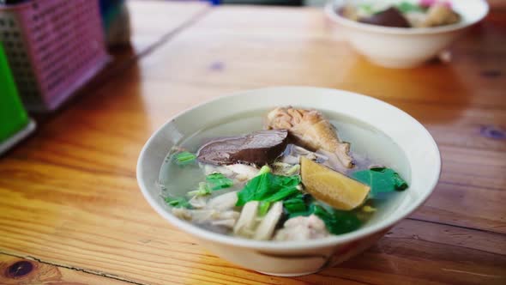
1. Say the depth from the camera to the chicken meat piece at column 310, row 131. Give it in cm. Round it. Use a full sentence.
The chicken meat piece at column 310, row 131 lies at roughly 42 cm from the camera.
